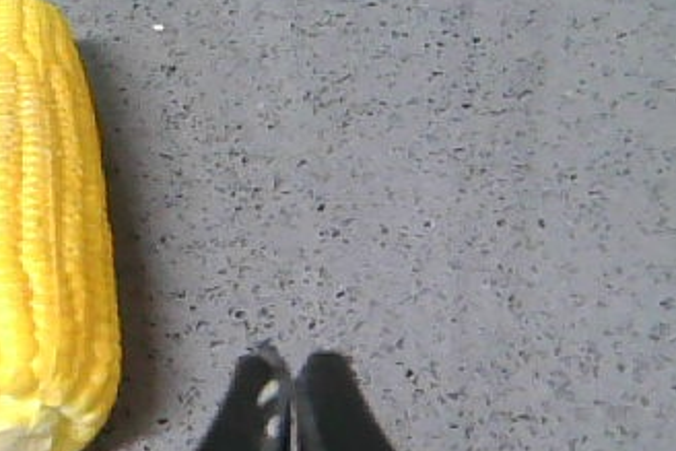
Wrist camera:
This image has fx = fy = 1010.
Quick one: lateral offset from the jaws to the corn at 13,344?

left 6.1cm

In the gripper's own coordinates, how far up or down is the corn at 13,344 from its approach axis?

down 5.0cm

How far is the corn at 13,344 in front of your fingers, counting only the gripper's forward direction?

10.1cm

